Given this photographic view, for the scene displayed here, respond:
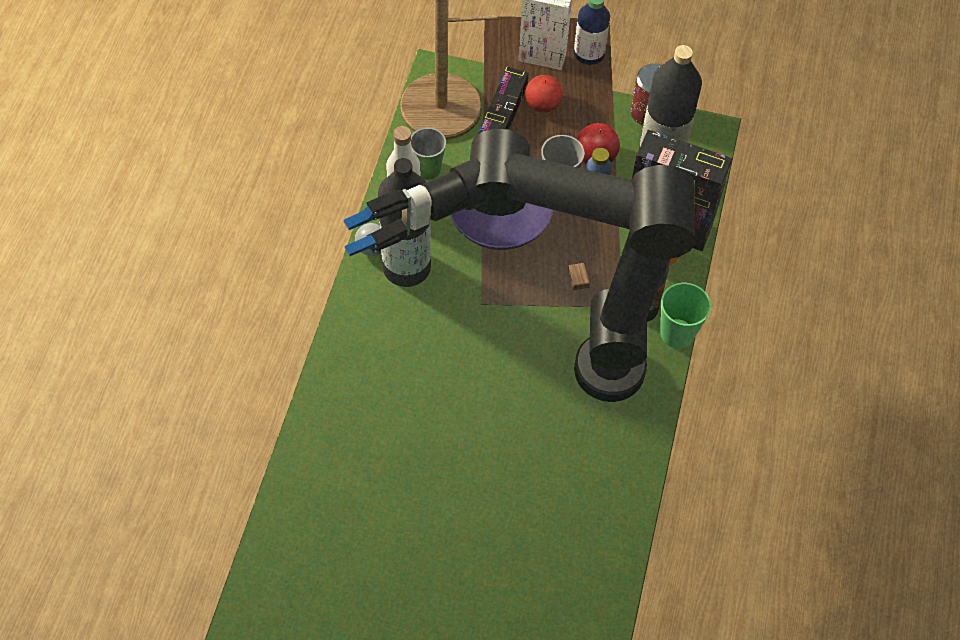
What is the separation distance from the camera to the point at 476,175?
90.11 inches

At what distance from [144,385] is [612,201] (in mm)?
1705

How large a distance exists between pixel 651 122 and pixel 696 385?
3.379 feet

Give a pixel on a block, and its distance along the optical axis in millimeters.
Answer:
[578, 276], 2648 millimeters

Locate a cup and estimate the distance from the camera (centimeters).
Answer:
(429, 151), 277.1 centimeters

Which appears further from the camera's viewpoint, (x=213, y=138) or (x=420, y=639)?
(x=213, y=138)

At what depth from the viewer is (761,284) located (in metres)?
3.683

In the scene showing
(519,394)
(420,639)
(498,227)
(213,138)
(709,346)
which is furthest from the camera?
(213,138)

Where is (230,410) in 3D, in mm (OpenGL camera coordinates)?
(-590, -214, -3471)

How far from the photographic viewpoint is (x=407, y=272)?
8.554 feet

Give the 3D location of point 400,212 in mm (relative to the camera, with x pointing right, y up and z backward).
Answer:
(-133, 179, -2447)

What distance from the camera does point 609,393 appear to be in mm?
2515

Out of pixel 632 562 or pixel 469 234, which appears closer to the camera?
pixel 632 562

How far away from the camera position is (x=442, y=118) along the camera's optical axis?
9.268 feet

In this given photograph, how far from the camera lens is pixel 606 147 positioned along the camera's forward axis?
8.970ft

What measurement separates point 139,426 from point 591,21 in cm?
144.9

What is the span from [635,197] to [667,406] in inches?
21.16

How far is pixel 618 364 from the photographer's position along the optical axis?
8.016 feet

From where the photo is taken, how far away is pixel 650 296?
2292mm
